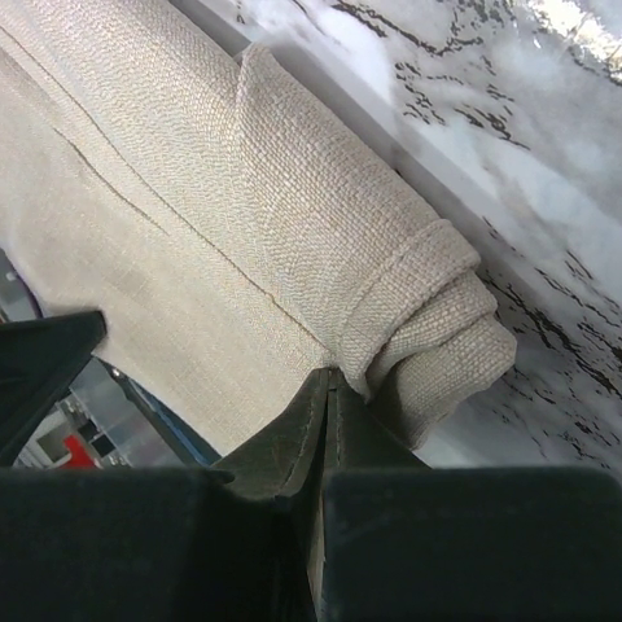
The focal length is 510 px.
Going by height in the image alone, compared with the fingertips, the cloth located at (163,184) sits higher.
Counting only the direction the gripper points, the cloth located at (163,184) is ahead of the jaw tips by 3.6 centimeters.
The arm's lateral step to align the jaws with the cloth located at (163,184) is 4.6 centimeters left.
